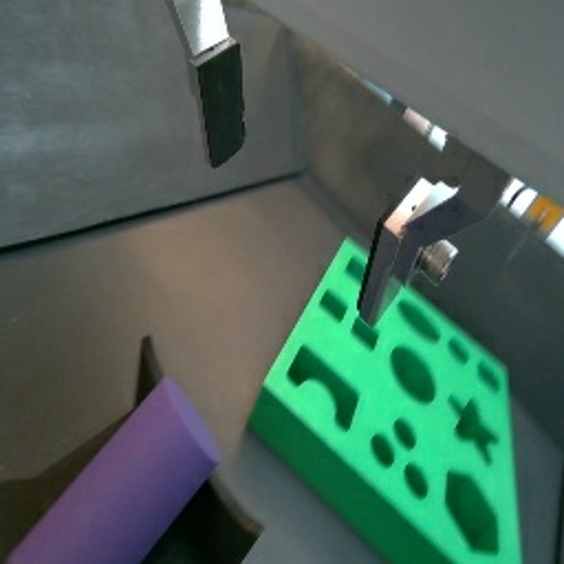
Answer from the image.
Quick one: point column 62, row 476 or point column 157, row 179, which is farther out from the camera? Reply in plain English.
Looks like point column 157, row 179.
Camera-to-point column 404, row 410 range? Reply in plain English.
It's about 31.7 centimeters away.
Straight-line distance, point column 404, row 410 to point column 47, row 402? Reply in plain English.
roughly 29.9 centimeters
